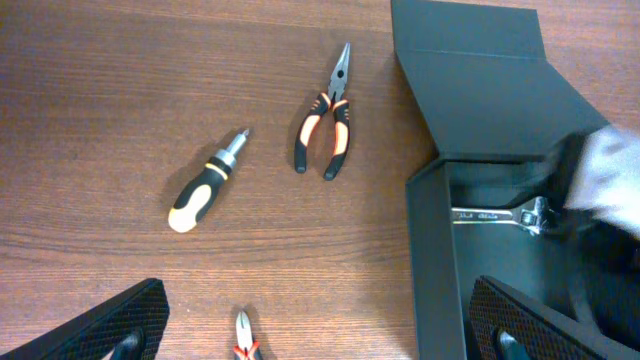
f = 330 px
Q: How much more forward travel do the fingers need to be level with the screwdriver at x=196, y=198?
A: I'd say 18.3 cm.
Q: After going 50 cm forward, am I still short of the long-nose pliers at x=330, y=98? True or false?
A: false
Q: I need to center on the long-nose pliers at x=330, y=98. Shift left or right?
A: The long-nose pliers at x=330, y=98? right.
